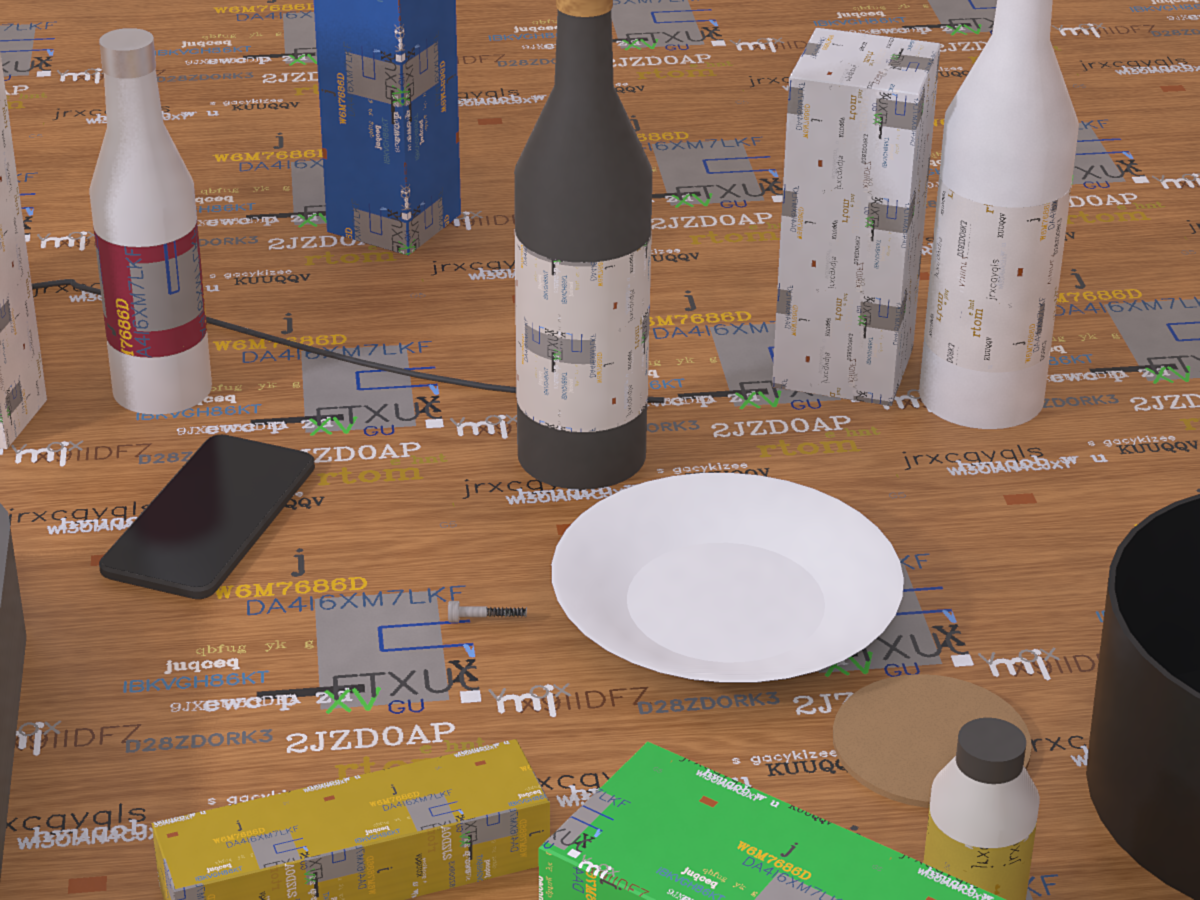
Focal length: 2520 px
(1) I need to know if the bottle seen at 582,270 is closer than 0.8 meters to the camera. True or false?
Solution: False
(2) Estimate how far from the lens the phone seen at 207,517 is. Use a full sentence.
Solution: From the lens, the phone seen at 207,517 is about 1.41 meters away.
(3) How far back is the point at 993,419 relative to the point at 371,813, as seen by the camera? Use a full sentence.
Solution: How much farther the point at 993,419 is than the point at 371,813 from the camera: 0.34 meters.
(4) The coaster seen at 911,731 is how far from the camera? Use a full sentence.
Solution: Relative to the camera, the coaster seen at 911,731 sits at a depth of 1.27 meters.
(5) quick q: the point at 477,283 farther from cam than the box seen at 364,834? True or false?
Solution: True
